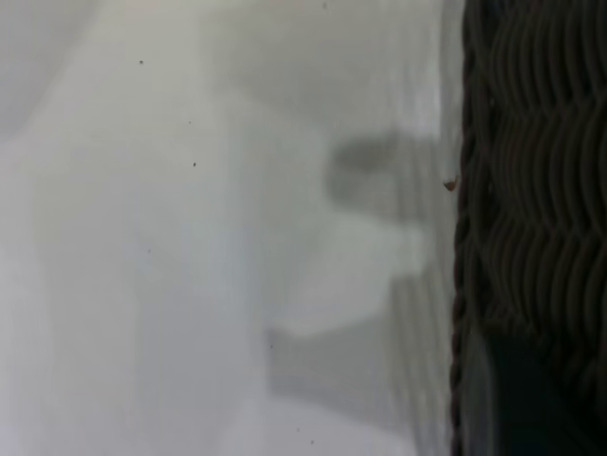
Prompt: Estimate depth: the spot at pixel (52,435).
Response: about 10.1 inches

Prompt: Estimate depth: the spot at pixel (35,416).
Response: about 10.2 inches

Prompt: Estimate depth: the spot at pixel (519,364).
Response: about 4.3 inches

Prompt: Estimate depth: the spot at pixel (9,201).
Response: about 9.7 inches

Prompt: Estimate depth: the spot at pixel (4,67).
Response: about 9.5 inches

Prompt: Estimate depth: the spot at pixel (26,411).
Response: about 10.2 inches

